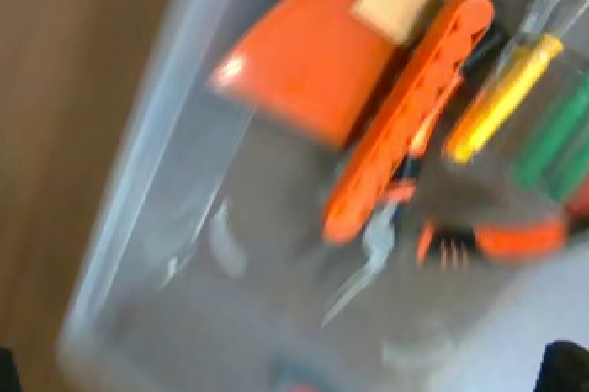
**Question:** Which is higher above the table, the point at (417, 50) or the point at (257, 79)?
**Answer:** It's the point at (257, 79).

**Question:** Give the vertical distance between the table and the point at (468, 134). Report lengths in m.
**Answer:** Its height is 0.021 meters.

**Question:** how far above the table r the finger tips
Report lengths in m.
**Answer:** The tips are 0.210 meters up.

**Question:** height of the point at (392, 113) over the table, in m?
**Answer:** It's 0.036 meters up.

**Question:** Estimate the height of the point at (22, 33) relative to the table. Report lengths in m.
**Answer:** Its height is 0.000 meters.

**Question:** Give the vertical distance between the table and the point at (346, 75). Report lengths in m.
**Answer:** Its height is 0.035 meters.

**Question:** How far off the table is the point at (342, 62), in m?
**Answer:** It's 0.037 meters up.

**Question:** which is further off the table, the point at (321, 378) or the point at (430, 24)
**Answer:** The point at (430, 24) is higher.

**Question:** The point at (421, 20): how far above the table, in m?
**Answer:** It's 0.026 meters up.

